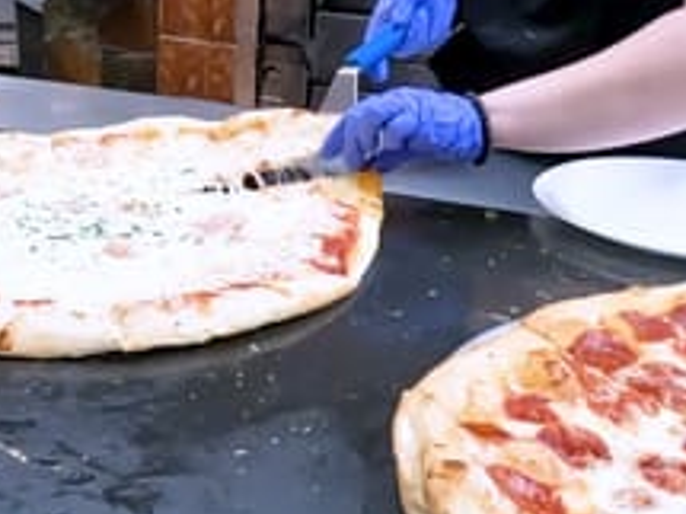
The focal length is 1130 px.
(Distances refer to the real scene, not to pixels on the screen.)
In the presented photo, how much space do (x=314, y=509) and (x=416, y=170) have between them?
796 mm

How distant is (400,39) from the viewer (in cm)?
175

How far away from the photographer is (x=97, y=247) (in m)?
1.19

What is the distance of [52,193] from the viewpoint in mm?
1345

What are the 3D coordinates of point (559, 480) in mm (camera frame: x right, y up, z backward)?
(154, -163, -866)

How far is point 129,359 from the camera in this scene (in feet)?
3.18

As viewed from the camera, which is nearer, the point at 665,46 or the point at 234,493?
the point at 234,493

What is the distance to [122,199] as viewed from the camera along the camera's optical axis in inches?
53.0

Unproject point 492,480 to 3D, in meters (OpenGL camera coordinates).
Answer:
(0.10, -0.15, -0.81)

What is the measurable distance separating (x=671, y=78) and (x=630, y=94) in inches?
2.0

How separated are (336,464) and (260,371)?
0.16 m

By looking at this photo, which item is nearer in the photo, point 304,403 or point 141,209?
point 304,403

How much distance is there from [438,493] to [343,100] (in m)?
0.95

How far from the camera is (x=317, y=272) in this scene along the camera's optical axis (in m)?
1.13

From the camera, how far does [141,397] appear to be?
0.91 m

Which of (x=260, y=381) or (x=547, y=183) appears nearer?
(x=260, y=381)

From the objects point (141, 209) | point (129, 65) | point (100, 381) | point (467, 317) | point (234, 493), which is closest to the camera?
point (234, 493)

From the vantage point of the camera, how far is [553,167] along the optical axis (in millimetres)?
1565

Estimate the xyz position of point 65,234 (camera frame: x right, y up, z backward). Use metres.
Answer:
(-0.31, 0.02, -1.22)

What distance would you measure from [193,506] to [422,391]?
222mm

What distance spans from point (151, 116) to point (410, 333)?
830mm

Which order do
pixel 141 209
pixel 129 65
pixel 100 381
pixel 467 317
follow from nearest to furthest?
pixel 100 381 < pixel 467 317 < pixel 141 209 < pixel 129 65

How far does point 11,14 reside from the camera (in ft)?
15.7
